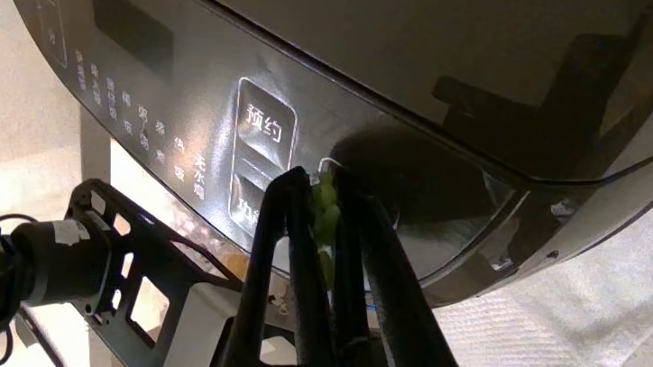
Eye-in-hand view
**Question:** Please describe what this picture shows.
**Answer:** A black gripper is positioned in front of a glossy, dark appliance with Chinese-labelled buttons, while other black mechanical parts are visible at the lower left.

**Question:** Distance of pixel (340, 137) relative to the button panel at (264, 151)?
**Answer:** Around 2.6 centimetres.

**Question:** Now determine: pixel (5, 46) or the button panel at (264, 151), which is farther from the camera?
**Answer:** Pixel (5, 46).

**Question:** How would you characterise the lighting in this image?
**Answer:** The lighting is uneven, with a very bright area at the left and reflections on the dark glossy surface.

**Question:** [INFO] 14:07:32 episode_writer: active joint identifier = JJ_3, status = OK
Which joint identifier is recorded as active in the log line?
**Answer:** JJ_3

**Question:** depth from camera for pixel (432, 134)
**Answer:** Around 10.7 centimetres.

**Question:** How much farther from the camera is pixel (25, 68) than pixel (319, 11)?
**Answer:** Around 59.3 centimetres.

